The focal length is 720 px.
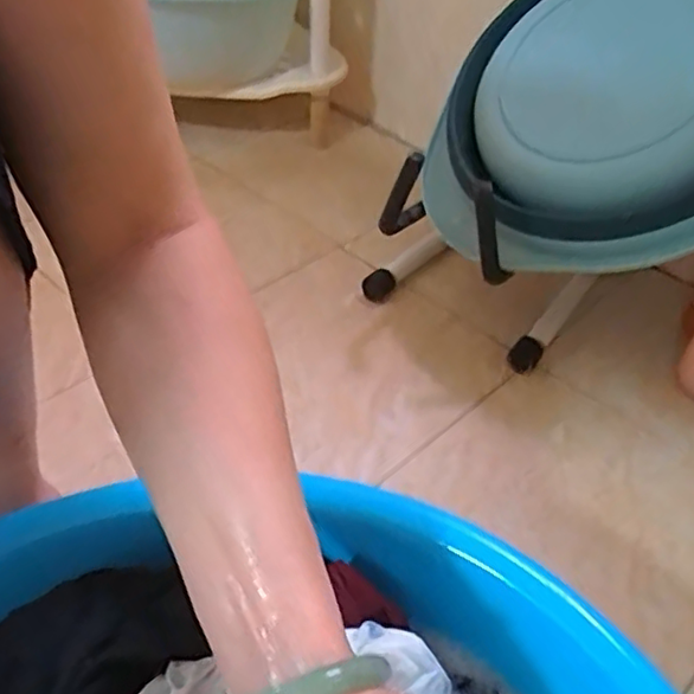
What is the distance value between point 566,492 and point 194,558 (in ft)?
1.418

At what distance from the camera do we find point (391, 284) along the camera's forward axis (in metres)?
0.862

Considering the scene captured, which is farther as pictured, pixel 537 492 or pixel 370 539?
pixel 537 492

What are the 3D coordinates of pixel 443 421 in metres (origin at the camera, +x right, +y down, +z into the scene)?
(0.097, 0.075, 0.707)

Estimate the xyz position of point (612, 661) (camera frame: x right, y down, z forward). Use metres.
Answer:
(0.139, 0.164, 0.355)

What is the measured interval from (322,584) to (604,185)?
0.507m

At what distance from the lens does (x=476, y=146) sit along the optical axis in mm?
724

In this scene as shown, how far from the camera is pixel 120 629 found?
1.043 feet

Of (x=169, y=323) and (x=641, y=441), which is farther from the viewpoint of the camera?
(x=641, y=441)

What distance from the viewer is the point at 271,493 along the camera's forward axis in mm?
302

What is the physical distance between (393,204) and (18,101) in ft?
1.464

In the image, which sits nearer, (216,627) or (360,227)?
(216,627)

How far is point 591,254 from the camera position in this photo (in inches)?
25.38

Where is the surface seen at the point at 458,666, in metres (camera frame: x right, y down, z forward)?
(0.068, 0.194, 0.421)

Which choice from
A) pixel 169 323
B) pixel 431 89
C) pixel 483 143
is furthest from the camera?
pixel 431 89

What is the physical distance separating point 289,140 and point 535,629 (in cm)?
88.1

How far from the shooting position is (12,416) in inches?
15.69

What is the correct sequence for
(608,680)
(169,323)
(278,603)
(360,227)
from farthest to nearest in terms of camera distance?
(360,227) > (608,680) > (169,323) > (278,603)

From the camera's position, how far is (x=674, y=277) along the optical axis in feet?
2.933

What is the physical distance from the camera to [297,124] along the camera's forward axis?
111.4 centimetres

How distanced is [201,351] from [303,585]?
4.26 inches

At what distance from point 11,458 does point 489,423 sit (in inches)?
16.82

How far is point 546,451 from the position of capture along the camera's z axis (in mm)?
673
